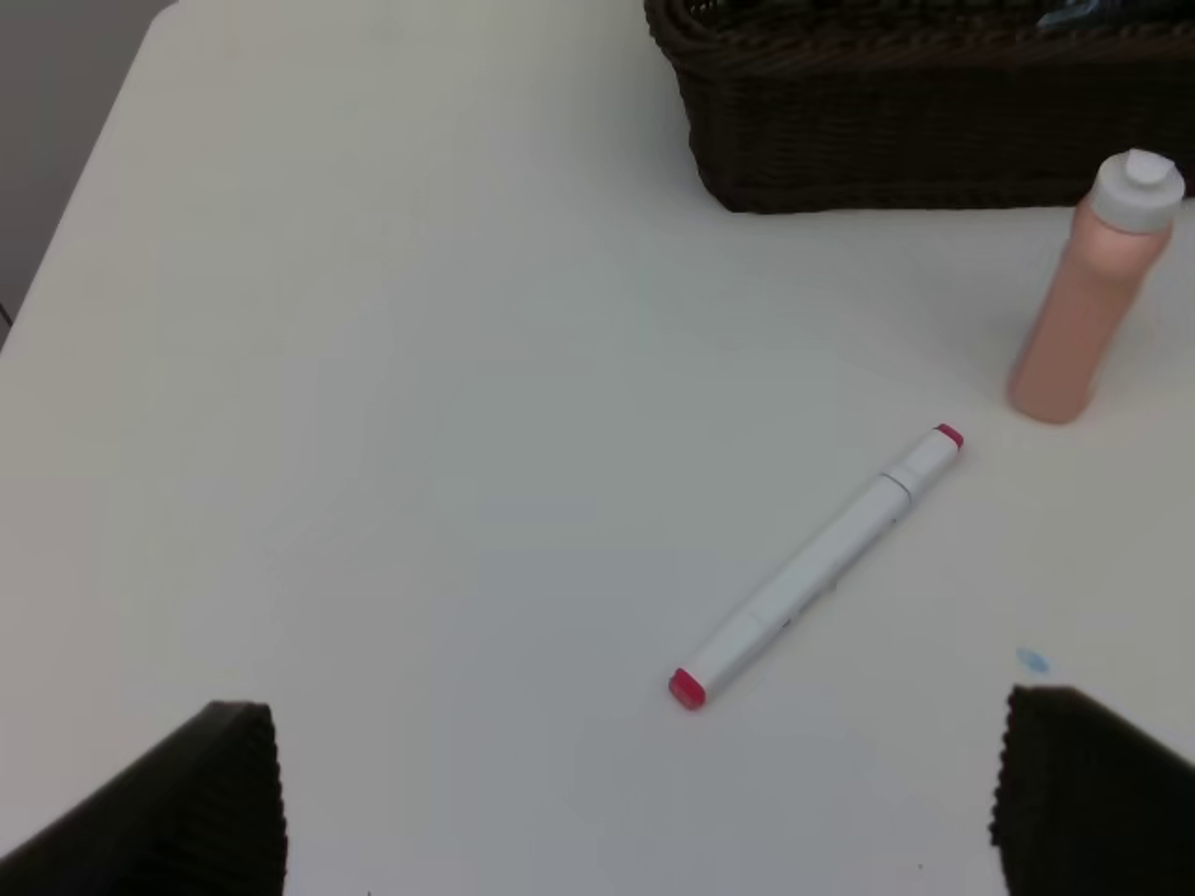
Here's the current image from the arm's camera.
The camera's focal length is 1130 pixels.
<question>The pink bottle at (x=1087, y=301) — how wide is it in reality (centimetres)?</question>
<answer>about 2.6 cm</answer>
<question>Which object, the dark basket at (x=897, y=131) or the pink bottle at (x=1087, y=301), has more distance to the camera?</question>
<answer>the dark basket</answer>
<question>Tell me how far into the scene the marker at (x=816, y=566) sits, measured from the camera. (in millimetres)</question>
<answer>about 383 mm</answer>
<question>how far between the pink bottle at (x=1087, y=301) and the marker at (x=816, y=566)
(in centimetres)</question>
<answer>about 12.5 cm</answer>
